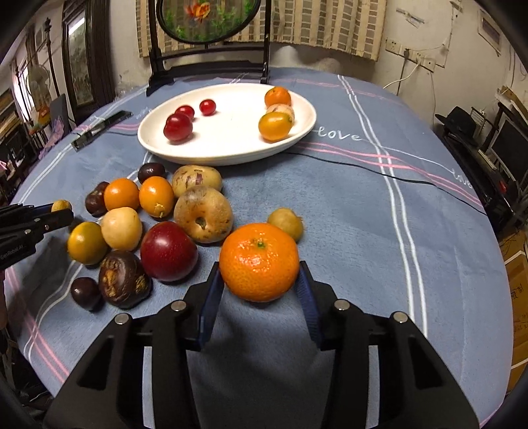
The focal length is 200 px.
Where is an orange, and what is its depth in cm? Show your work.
Pixel: (259, 256)
Edge pixels: (219, 262), (299, 262)
Size in the image = 299 - 219 = 80 px
Real size ≈ 4.2 cm
Distance from the camera = focal length * real size / size in the image = 200 * 4.2 / 80 = 10.5 cm
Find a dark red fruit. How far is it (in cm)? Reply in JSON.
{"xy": [169, 255], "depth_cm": 11.7}
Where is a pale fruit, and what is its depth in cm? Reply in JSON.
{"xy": [121, 228], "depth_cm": 13.2}
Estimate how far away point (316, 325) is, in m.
0.071
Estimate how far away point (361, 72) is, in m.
0.815
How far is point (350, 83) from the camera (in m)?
0.455
